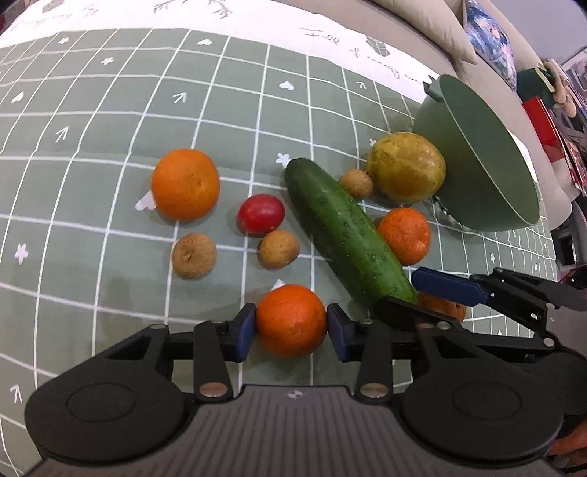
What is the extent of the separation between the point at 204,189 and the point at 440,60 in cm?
64.7

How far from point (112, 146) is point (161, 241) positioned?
8.9 centimetres

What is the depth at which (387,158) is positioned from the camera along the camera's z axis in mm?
202

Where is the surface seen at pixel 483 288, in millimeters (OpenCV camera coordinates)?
(130, 29, 154)

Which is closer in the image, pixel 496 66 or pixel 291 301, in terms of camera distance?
pixel 291 301

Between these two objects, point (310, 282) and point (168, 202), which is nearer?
point (168, 202)

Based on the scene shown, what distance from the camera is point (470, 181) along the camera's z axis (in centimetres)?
19.8

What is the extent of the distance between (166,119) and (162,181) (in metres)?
0.084

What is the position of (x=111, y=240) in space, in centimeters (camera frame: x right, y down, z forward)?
(-12.0, -0.4, 14.9)

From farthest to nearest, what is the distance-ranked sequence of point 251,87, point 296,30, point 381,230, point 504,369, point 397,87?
1. point 397,87
2. point 296,30
3. point 251,87
4. point 381,230
5. point 504,369

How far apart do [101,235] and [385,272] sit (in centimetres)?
19.2

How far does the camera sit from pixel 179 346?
0.090m

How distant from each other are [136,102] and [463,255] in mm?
362

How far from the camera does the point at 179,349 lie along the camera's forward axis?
90 millimetres

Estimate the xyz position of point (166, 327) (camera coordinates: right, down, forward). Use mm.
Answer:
(-50, 31, 94)

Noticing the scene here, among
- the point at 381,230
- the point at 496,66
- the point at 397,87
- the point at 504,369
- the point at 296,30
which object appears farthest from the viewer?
the point at 496,66

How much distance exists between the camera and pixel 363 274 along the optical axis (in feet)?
0.584

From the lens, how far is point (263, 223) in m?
0.172

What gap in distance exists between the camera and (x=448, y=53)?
501mm

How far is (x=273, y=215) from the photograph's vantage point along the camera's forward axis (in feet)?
0.573

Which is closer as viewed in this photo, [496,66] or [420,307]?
[420,307]

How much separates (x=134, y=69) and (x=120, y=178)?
128mm

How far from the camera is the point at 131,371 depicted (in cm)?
6.0
